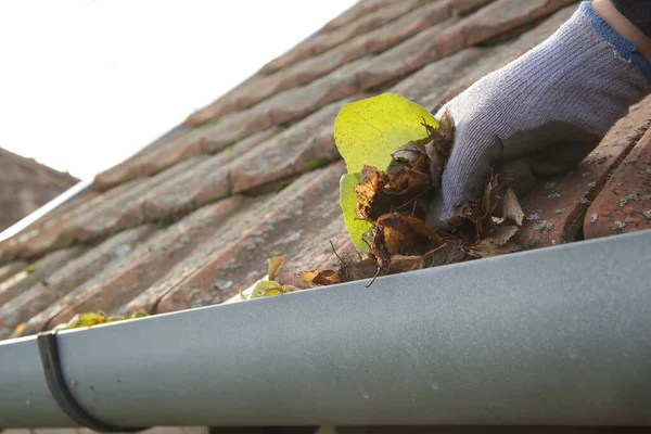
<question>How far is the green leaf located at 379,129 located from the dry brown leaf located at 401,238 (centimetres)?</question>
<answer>11.5 centimetres</answer>
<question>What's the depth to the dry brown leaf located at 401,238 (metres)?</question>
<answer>0.725 metres</answer>
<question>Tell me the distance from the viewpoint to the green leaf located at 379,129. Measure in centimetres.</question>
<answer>79.5 centimetres</answer>
